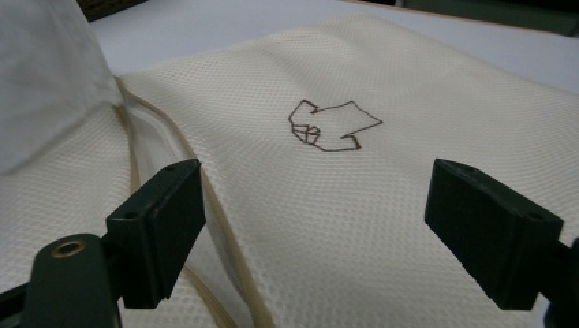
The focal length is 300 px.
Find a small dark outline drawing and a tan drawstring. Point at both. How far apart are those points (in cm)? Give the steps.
Small dark outline drawing: pixel (332, 125), depth ≈ 21.2 cm
Tan drawstring: pixel (223, 217), depth ≈ 14.0 cm
Difference in the image plane ≈ 8.2 cm
Depth difference = 21.2 - 14.0 = 7.2 cm
Straight-line distance = √(difference in the image plane² + depth difference²) = √(8.2² + 7.2²) = 10.9 cm
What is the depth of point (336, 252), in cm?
14.2
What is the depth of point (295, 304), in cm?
12.4
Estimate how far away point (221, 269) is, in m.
0.128
